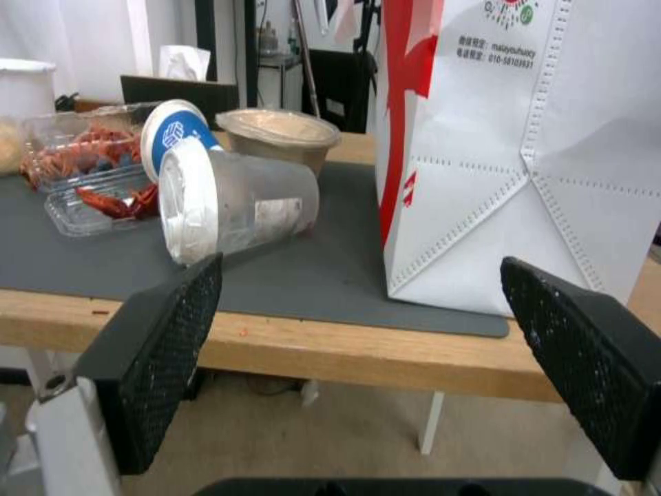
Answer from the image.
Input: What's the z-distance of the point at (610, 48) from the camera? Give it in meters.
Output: around 0.212 m
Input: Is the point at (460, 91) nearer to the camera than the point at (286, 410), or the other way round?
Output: the point at (460, 91)
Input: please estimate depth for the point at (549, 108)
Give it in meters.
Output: around 0.229 m
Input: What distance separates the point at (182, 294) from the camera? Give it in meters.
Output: around 0.094 m
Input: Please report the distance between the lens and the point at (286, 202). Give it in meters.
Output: around 0.349 m
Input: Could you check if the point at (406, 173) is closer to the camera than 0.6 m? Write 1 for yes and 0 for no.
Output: 1
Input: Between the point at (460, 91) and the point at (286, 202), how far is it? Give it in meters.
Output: around 0.186 m
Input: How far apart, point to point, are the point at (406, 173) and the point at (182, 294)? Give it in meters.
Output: around 0.202 m
